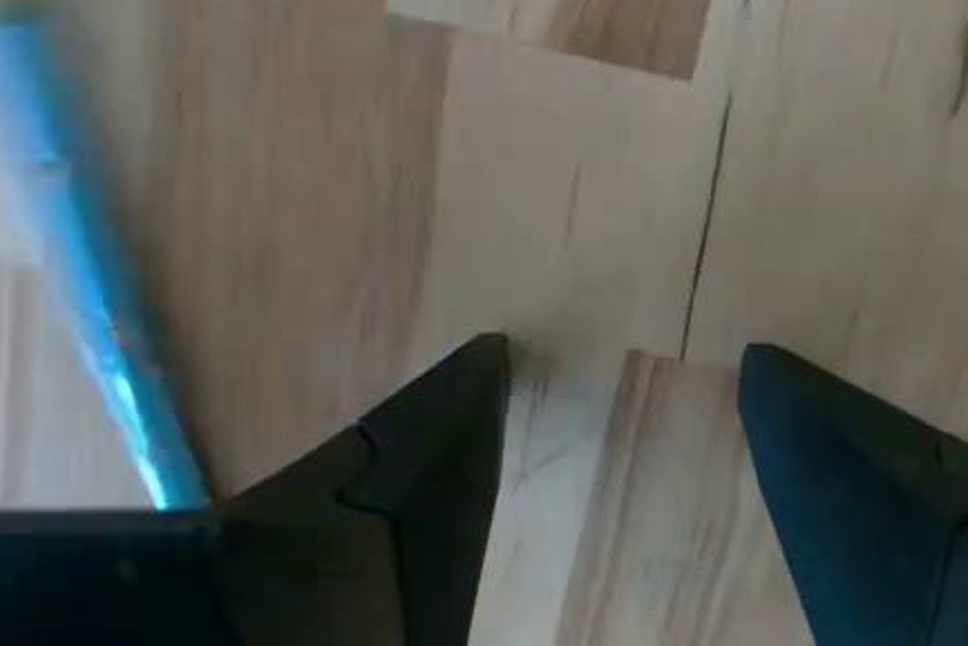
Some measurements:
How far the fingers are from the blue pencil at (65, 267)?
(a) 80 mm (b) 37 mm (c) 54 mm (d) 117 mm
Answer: (a)
